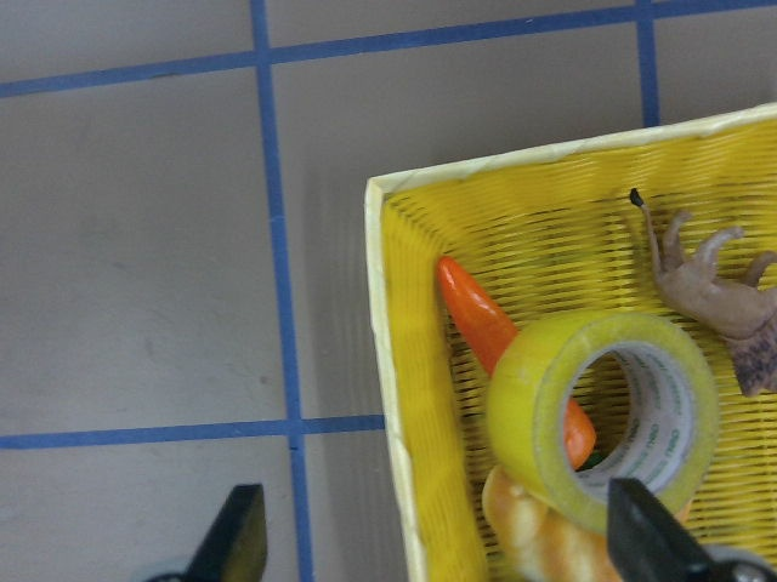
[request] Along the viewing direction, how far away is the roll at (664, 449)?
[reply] 30.5 cm
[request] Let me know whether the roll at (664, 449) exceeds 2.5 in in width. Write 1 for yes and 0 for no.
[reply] 1
